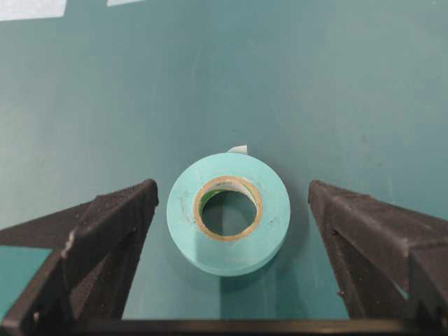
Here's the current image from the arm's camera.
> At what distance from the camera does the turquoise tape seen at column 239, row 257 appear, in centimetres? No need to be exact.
I'd estimate 19 centimetres.
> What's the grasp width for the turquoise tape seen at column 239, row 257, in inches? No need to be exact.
Somewhere near 2 inches.
